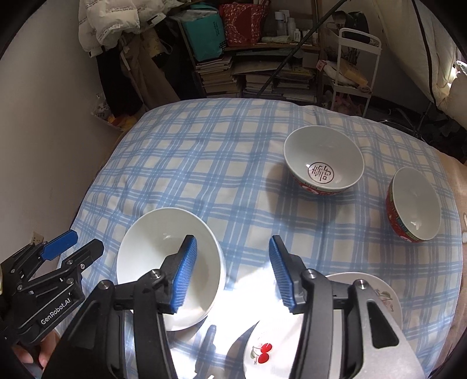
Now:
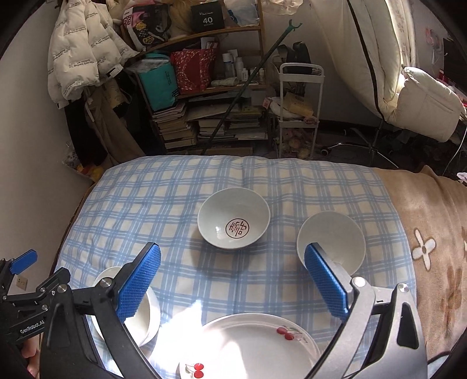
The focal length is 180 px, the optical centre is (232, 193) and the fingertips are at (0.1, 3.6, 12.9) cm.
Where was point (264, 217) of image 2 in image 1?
[355, 163]
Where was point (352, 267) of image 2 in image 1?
[428, 234]
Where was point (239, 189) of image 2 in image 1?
[326, 128]
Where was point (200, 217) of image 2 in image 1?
[285, 151]
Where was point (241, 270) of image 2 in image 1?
[327, 221]
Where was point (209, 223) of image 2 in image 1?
[293, 161]
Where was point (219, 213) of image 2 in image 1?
[302, 153]
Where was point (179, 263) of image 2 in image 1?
[252, 208]
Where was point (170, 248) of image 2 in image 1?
[239, 188]
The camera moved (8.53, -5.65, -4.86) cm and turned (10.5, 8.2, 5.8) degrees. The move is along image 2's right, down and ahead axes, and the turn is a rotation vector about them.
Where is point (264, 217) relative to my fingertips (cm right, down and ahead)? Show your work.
Same point in image 1: (355, 163)
Lens distortion: too large to triangulate
Depth by eye ≈ 28.6 cm
Right of the camera = (x - centre x) × depth / focal length = (264 - 232) × 28.6 / 180 = 5.1 cm
Down from the camera = (y - centre y) × depth / focal length = (217 - 193) × 28.6 / 180 = 3.8 cm
From the fingertips = (right, down, depth) - fingertips = (5.1, 3.8, 28.6) - (0.1, 3.6, 12.9) = (5.0, 0.2, 15.7) cm
Is that point where the fingertips would close? no
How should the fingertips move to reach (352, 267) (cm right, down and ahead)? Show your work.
Same point in image 1: (428, 234)
Lens distortion: too large to triangulate
Depth by eye ≈ 20.2 cm
Right of the camera ≈ 17.3 cm
Down from the camera ≈ 10.7 cm
From the fingertips = (right, down, depth) - fingertips = (17.3, 10.7, 20.2) - (0.1, 3.6, 12.9) = (17.2, 7.1, 7.3) cm
Is that point where the fingertips would close? no
